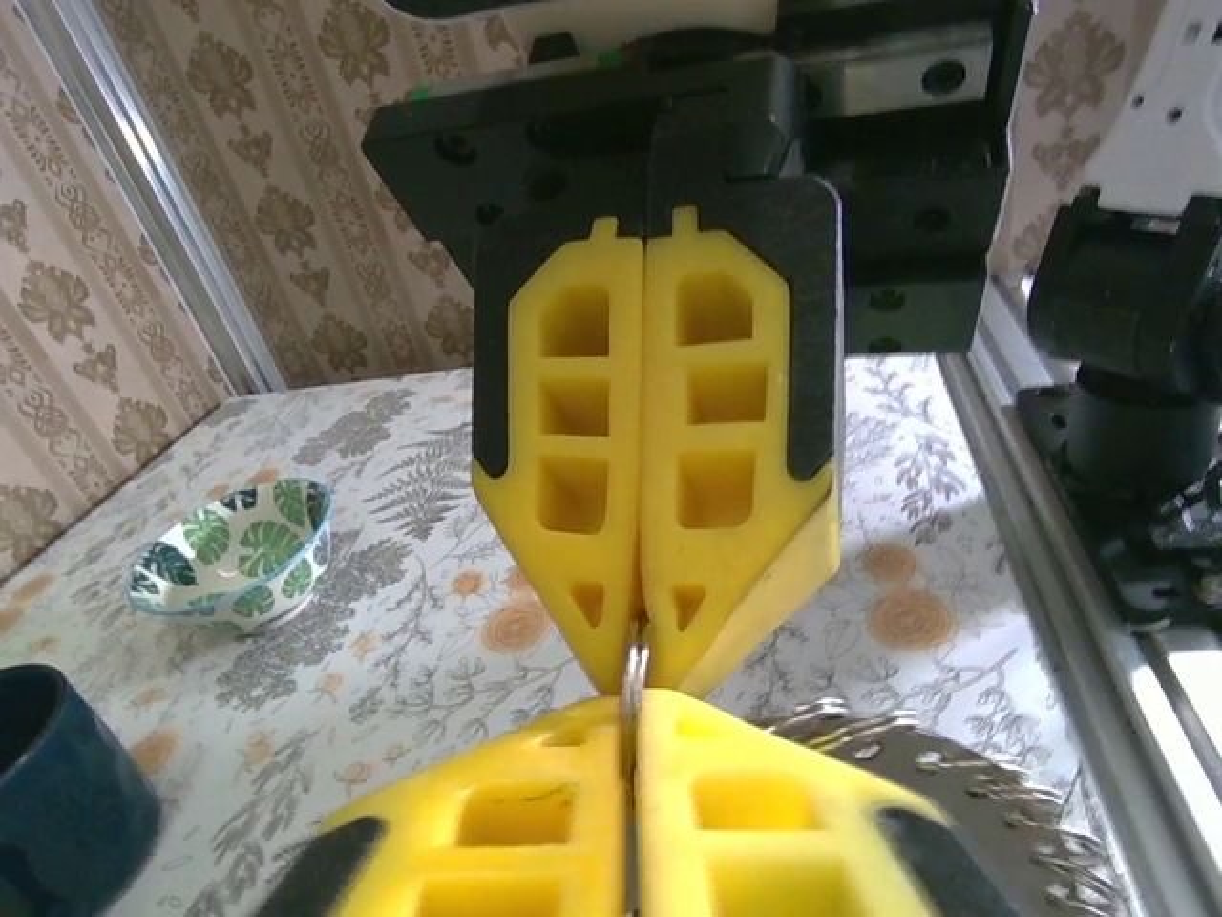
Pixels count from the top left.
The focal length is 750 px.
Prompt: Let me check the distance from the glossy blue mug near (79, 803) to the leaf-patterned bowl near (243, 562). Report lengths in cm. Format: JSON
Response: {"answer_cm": 20}

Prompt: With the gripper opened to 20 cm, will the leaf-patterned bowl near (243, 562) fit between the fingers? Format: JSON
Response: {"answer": true}

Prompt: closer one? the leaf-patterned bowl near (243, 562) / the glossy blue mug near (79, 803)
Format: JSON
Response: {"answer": "glossy blue mug"}

